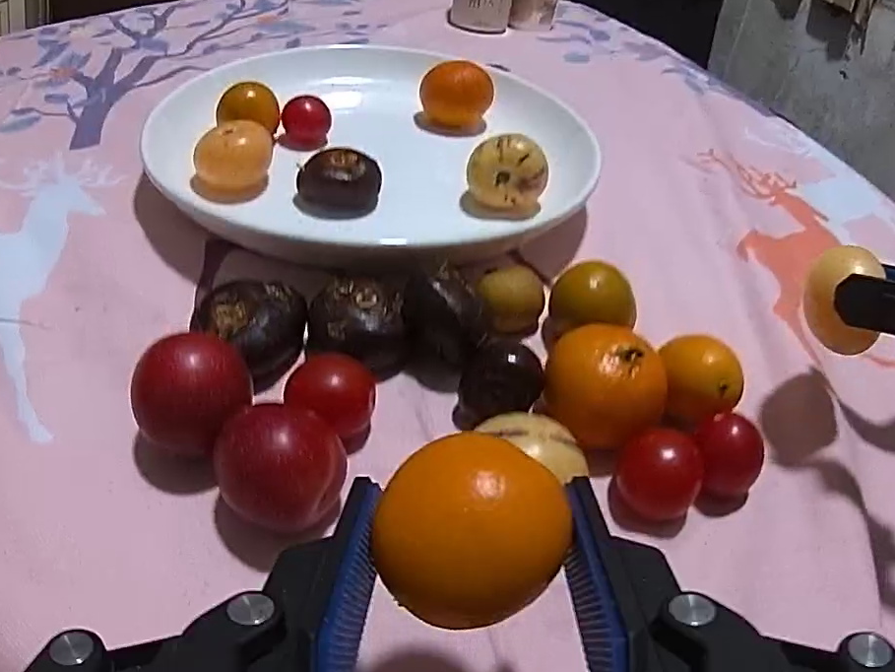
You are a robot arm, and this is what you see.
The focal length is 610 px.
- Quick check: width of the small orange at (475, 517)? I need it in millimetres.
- It's about 33 millimetres across.
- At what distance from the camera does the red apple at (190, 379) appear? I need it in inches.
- Somewhere near 6.7 inches.
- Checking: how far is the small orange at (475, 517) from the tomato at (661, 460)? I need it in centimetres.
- Estimated: 11.2 centimetres.
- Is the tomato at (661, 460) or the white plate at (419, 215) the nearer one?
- It's the tomato.
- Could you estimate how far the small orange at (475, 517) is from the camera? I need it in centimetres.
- 9.6 centimetres.
